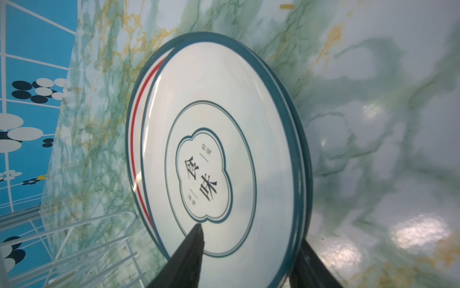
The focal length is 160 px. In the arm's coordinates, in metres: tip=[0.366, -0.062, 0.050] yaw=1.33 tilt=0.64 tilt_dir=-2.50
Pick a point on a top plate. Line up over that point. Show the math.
Top plate: at (224, 100)
Going straight down, the gripper lands at: (253, 217)
Gap right in the image: about -0.022 m
Gap up in the image: about 0.075 m
Image right, in the arm's axes = (cos(yaw), sin(yaw)) = (cos(1.33), sin(1.33)) = (0.238, 0.971)
Image up, in the arm's axes = (-sin(yaw), cos(yaw)) = (-0.971, 0.238)
Move = gap right * image right + gap up * image up = -0.022 * (0.238, 0.971) + 0.075 * (-0.971, 0.238) = (-0.078, -0.004) m
Target = tip + move = (0.366, -0.062) + (-0.078, -0.004) = (0.288, -0.066) m
Length of the move = sqrt((-0.078)^2 + (-0.004)^2) = 0.078 m
Lined up before moving (within 0.02 m)? 0.078 >= 0.02, so no
